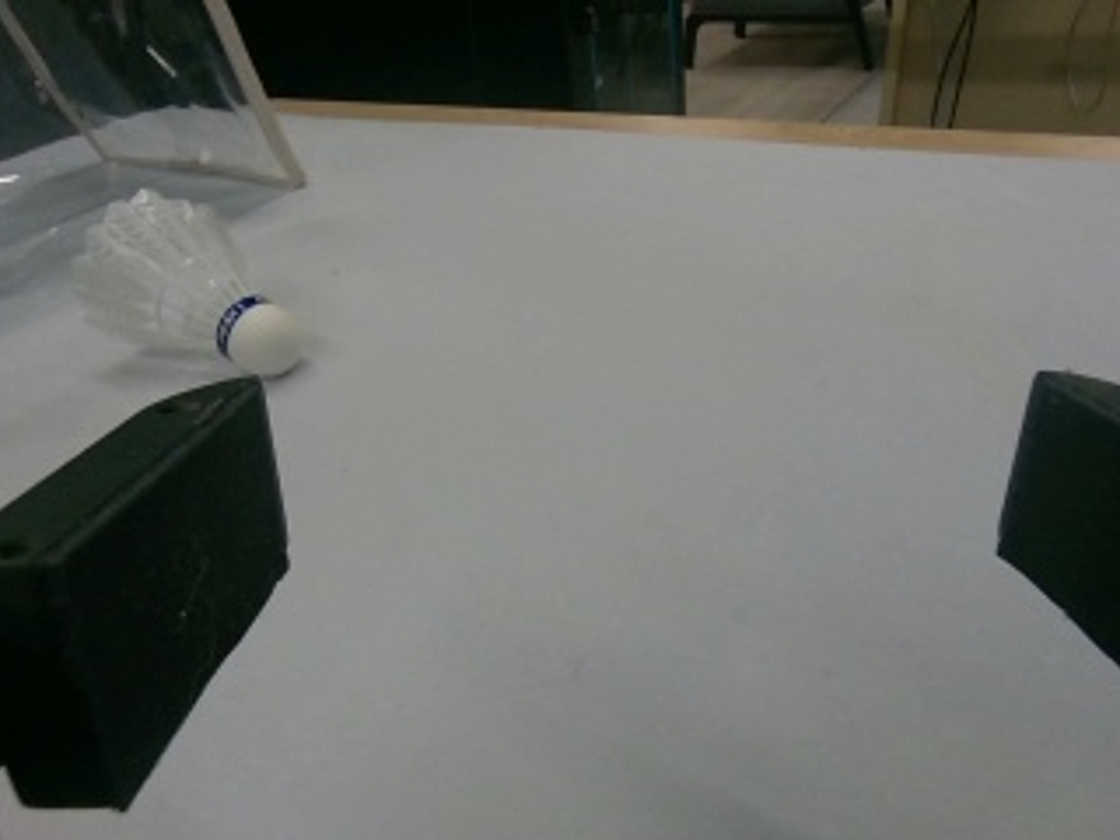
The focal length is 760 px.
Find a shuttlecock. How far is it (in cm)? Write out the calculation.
Position in the image: (162, 288)
Edge pixels: (84, 249), (282, 308)
Size in the image = sqrt((282 - 84)**2 + (308 - 249)**2) = 207 px
Physical size ~ 7.7 cm
Distance = focal length * physical size / size in the image = 760 * 7.7 / 207 = 28.3 cm
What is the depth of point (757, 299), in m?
0.283
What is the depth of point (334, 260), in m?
0.356
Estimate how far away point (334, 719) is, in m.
0.162
